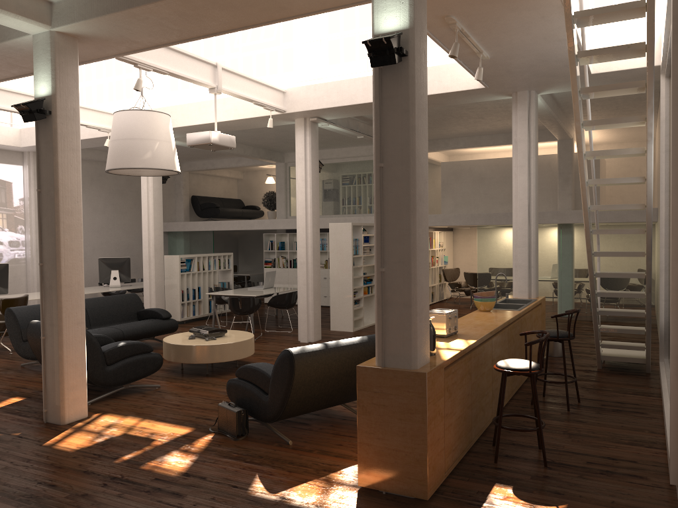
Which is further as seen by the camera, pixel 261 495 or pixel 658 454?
pixel 658 454

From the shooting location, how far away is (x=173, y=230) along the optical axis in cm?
2212

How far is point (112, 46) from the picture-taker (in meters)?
8.00

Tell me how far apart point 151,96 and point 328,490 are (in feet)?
42.0

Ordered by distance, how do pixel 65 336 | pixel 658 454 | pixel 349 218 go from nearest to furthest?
1. pixel 658 454
2. pixel 65 336
3. pixel 349 218

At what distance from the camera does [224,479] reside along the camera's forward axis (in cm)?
575

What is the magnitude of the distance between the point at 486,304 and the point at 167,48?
6459 mm

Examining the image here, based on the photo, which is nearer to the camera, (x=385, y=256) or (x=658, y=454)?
(x=385, y=256)

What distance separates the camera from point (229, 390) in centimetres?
744

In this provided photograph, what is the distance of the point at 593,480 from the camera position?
562 cm

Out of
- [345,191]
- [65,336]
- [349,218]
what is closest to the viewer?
[65,336]

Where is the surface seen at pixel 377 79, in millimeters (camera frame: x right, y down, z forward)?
(351, -1586, 5316)

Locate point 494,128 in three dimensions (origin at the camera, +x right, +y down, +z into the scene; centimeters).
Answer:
(435, -351, 1644)

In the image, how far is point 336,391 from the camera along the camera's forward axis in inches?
277

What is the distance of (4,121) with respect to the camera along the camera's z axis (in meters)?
16.2

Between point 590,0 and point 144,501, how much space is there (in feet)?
35.3

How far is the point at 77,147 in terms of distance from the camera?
25.2 feet

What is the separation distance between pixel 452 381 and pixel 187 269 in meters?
12.0

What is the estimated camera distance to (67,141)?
24.7ft

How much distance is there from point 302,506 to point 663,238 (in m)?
7.23

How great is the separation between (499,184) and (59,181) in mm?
13497

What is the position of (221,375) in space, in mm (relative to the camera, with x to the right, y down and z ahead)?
(-2026, 2094, 10120)

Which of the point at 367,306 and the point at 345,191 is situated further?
the point at 345,191
